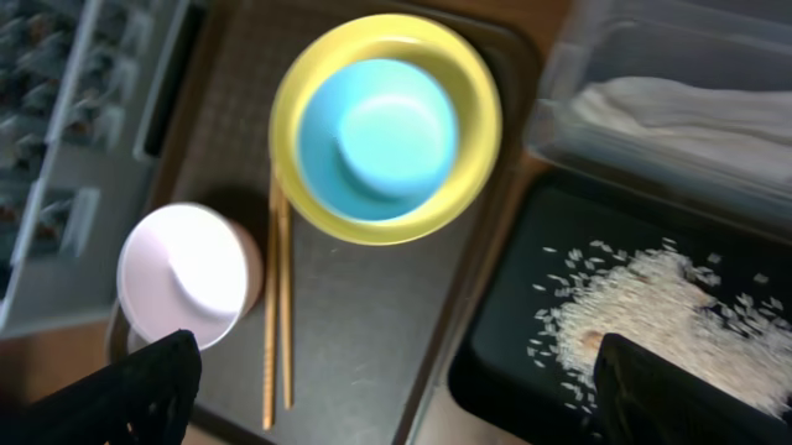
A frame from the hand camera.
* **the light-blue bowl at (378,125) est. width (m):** 0.12
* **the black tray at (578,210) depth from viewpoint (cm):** 31
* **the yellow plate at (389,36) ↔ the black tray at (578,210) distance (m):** 0.21
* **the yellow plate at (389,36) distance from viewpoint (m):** 0.33
